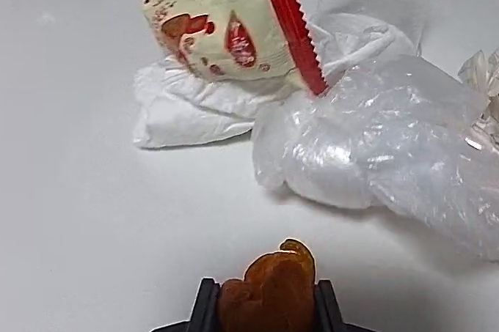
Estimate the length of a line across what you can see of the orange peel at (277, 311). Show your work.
Actual size ≈ 2.4 cm
Edges: (216, 311), (314, 311)
Size in pixels = 314 - 216 = 98 px
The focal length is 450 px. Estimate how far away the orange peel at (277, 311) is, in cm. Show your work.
Depth = focal length * actual size / size in pixels = 450 * 2.4 / 98 = 11.0 cm
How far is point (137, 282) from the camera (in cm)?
14.0
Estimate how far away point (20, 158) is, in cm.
17.0
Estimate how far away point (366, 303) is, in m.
0.14
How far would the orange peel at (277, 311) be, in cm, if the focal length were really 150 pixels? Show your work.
Depth = focal length * actual size / size in pixels = 150 * 2.4 / 98 = 3.7 cm
